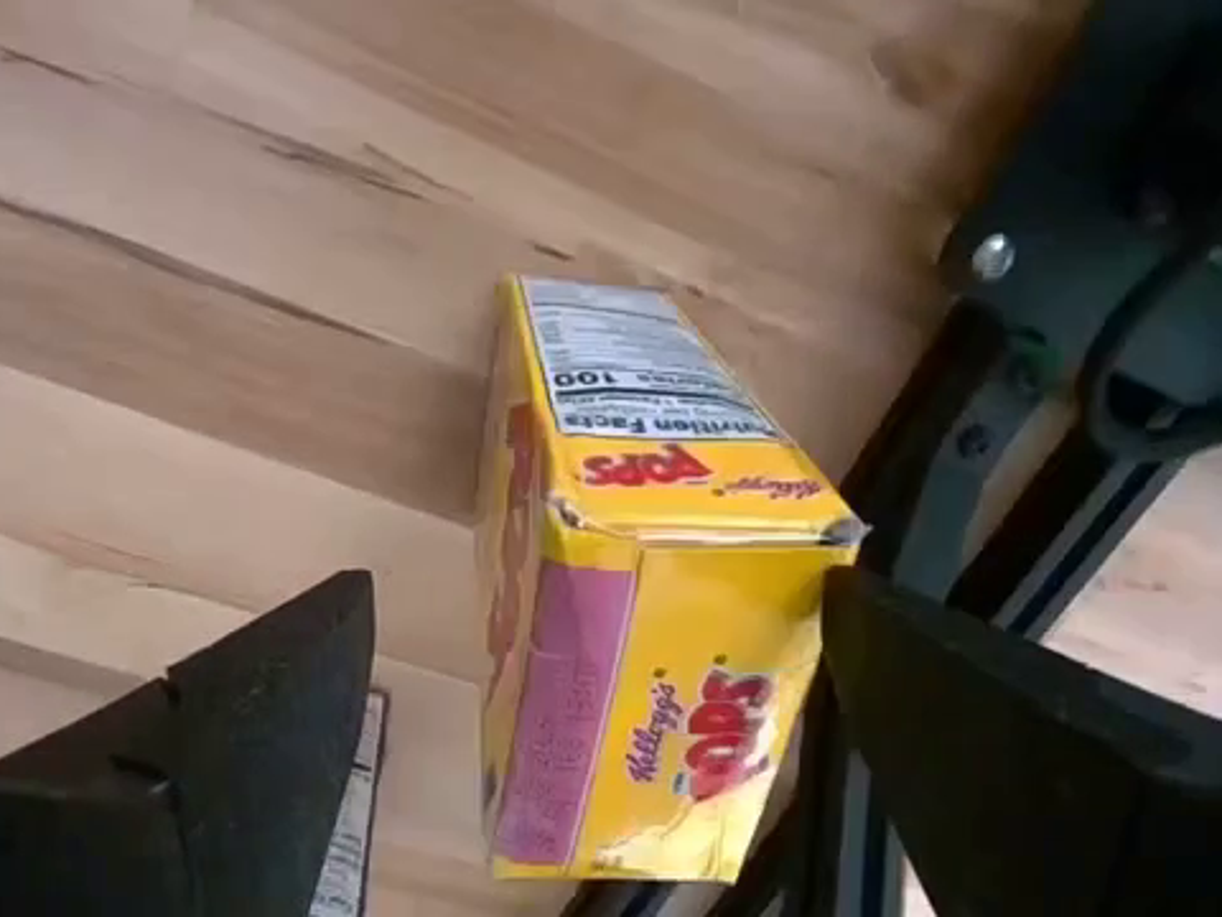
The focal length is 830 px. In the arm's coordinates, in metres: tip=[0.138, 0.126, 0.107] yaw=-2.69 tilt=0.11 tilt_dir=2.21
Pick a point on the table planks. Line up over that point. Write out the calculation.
Table planks: at (82, 334)
Spot straight below the gripper: (605, 600)
Offset right in the image ≈ -0.122 m
Offset up in the image ≈ 0.000 m
Image right, in the arm's axes = (cos(yaw), sin(yaw)) = (cos(-2.69), sin(-2.69)) = (-0.900, -0.436)
Image up, in the arm's axes = (-sin(yaw), cos(yaw)) = (0.436, -0.900)
Move = offset right × image right + offset up × image up = -0.122 × (-0.900, -0.436) + 0.000 × (0.436, -0.900) = (0.110, 0.053) m
New position = tip + move = (0.138, 0.126) + (0.110, 0.053) = (0.248, 0.179) m
Distance to move = √(0.110² + 0.053²) = 0.122 m
Lined up to begin with (within 0.02 m)? 0.122 ≥ 0.02, so no
